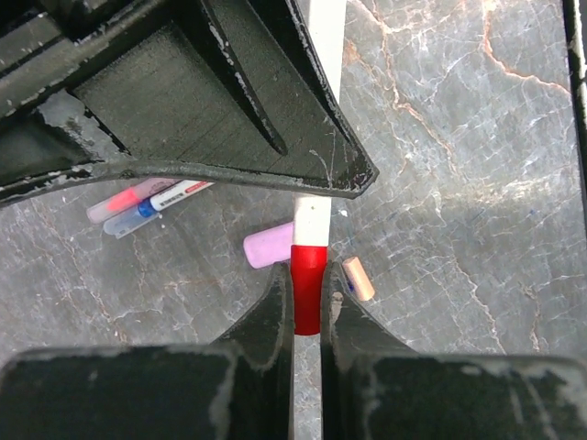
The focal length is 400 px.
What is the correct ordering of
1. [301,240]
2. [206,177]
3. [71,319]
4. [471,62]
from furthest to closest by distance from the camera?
[71,319]
[471,62]
[301,240]
[206,177]

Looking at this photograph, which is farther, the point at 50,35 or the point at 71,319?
the point at 71,319

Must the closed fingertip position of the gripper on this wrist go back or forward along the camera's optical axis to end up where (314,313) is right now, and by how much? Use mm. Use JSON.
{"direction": "back", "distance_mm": 55}

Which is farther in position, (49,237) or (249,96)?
(49,237)

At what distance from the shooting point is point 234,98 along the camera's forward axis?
0.355 feet

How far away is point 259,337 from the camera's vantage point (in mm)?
80

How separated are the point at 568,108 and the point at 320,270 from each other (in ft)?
0.737

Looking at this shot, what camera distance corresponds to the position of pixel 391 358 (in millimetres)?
33

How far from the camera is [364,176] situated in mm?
136

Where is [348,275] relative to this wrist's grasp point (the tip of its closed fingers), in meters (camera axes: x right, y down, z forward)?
(0.032, 0.020, 0.129)

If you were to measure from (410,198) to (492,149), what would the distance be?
6.2 centimetres

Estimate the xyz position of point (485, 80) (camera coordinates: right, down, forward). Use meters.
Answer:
(0.125, -0.091, 0.250)

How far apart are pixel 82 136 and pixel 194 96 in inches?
1.18

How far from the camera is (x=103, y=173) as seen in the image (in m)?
0.085

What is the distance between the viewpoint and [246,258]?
0.954 feet

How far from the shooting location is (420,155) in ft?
0.864

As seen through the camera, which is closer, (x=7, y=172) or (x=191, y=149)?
(x=7, y=172)

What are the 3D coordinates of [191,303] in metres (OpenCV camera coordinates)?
(-0.077, 0.063, 0.302)

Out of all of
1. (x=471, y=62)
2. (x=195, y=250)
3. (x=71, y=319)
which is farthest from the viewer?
(x=71, y=319)

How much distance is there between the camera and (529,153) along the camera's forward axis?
25.5 cm

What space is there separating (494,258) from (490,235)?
0.056 feet

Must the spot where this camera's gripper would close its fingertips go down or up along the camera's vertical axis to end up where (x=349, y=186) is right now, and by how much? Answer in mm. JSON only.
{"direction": "up", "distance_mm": 30}

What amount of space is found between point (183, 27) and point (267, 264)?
0.630ft

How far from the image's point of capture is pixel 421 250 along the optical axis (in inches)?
10.83

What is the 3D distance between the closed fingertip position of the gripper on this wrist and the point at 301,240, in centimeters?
2.1

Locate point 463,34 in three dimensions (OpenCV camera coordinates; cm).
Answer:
(10.9, -11.9, 24.7)

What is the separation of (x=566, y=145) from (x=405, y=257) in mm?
129
